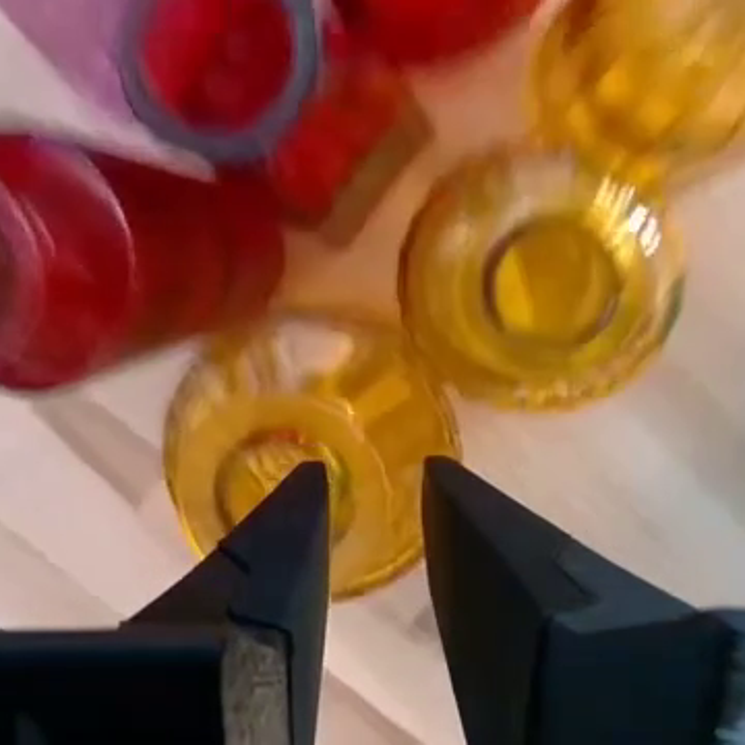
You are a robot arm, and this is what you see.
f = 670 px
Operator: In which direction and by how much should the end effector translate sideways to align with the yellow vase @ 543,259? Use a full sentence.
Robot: The sideways correction needed to align the end effector with the yellow vase @ 543,259 is 3.2 centimetres right.
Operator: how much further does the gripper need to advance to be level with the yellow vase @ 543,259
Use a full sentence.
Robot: Moving straight along its axis, the tool tip reaches the level of the yellow vase @ 543,259 after 2.8 centimetres.
